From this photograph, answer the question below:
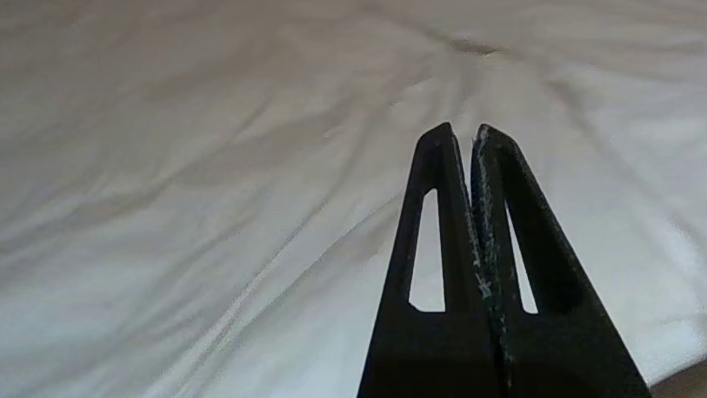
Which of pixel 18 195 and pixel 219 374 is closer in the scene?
pixel 219 374

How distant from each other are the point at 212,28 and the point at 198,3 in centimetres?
15.8

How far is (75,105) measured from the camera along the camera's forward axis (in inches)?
37.17

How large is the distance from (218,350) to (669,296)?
0.430 metres

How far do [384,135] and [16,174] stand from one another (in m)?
0.496

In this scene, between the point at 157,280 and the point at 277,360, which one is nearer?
the point at 277,360

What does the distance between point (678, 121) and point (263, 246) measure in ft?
1.573

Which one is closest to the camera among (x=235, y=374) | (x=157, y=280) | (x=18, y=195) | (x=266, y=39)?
(x=235, y=374)

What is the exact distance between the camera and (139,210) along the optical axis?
2.193 ft

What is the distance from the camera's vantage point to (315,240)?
572 mm

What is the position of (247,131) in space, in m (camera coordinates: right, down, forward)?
(-0.142, -0.094, 0.783)

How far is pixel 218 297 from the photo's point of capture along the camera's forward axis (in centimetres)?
55.7

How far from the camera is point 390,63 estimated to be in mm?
863

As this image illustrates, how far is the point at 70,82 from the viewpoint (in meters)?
1.019

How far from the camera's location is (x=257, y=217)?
0.626 meters

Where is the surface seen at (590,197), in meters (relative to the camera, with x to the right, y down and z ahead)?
(0.247, -0.002, 0.559)

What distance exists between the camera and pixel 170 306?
1.860 feet

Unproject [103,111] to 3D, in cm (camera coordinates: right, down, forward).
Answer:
(-37.9, -13.6, 90.7)

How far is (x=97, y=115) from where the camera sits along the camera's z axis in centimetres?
90.0

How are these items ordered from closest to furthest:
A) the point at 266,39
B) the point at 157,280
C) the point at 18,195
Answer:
the point at 157,280 < the point at 18,195 < the point at 266,39

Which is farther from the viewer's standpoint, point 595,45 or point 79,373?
point 595,45

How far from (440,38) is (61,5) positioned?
0.940 m

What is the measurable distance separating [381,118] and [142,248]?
32.6cm
